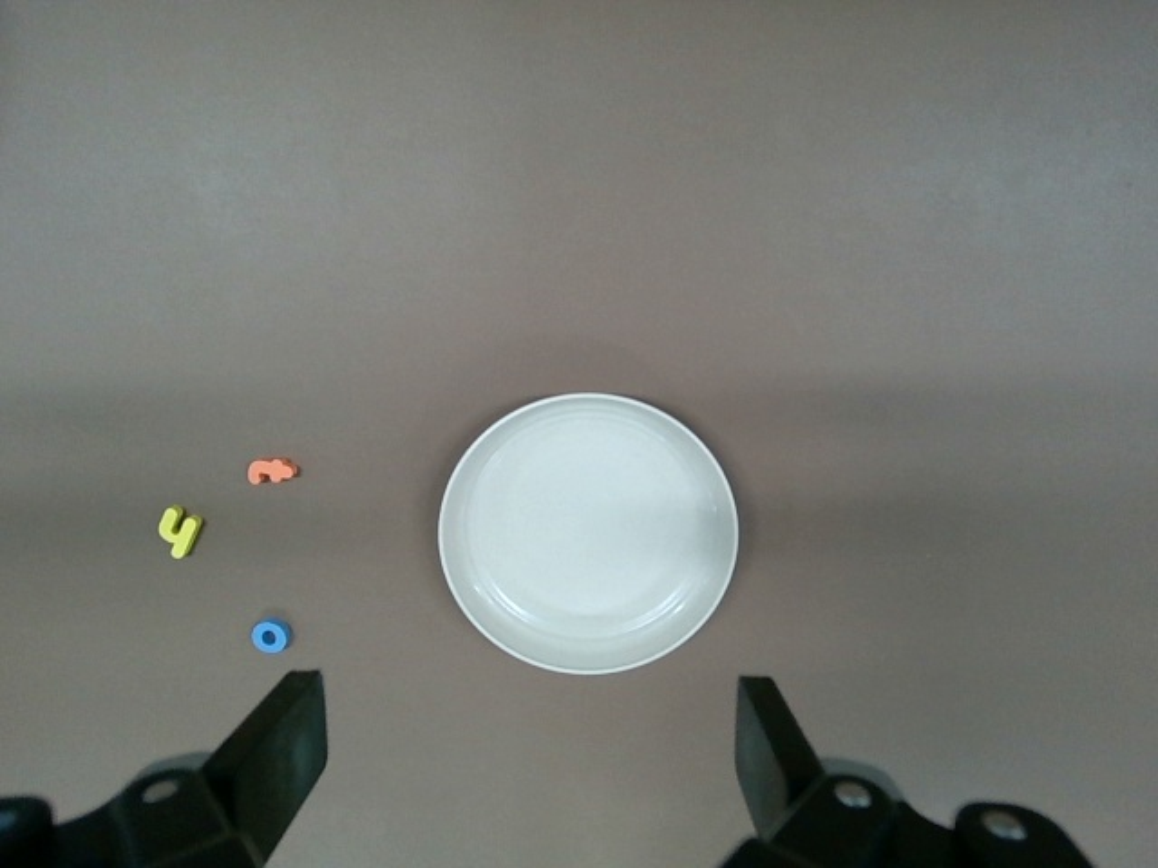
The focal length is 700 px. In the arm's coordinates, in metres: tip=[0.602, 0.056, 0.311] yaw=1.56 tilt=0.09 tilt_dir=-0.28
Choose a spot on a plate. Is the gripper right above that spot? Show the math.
Plate: pixel (588, 525)
Where the gripper would land: (573, 431)
Error right in the image ≈ 0.009 m
Error up in the image ≈ -0.067 m
Image right, in the arm's axes = (cos(yaw), sin(yaw)) = (cos(1.56), sin(1.56)) = (0.011, 1.000)
Image up, in the arm's axes = (-sin(yaw), cos(yaw)) = (-1.000, 0.011)
Move = error right × image right + error up × image up = 0.009 × (0.011, 1.000) + (-0.067) × (-1.000, 0.011) = (0.067, 0.008) m
Target = tip + move = (0.602, 0.056) + (0.067, 0.008) = (0.669, 0.064) m
Length of the move = √(0.067² + 0.008²) = 0.067 m
Lined up (within 0.02 m)? 0.067 ≥ 0.02, so no
